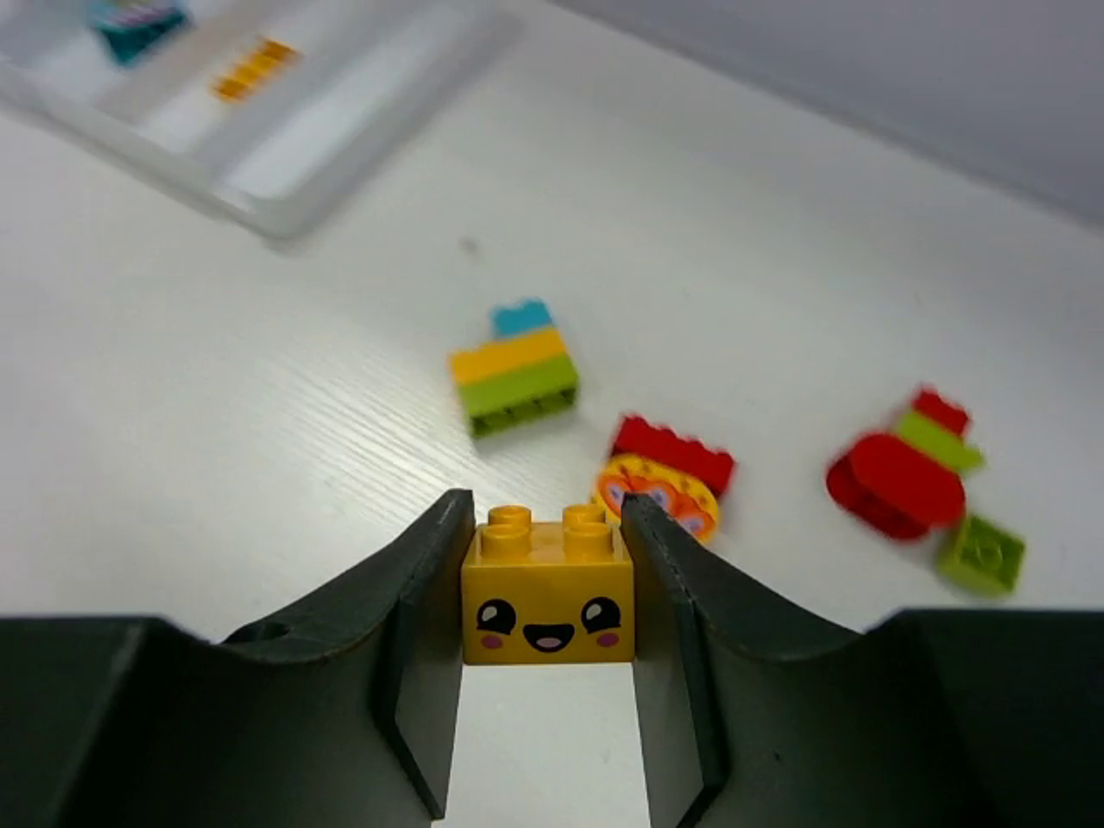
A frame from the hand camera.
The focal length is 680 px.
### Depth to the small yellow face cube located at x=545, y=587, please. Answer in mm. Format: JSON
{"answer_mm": 120}

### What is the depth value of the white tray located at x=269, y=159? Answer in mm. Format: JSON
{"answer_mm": 458}

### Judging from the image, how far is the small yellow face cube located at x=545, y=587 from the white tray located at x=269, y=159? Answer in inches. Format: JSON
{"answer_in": 17.2}

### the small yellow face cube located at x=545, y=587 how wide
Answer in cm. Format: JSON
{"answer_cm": 3.0}

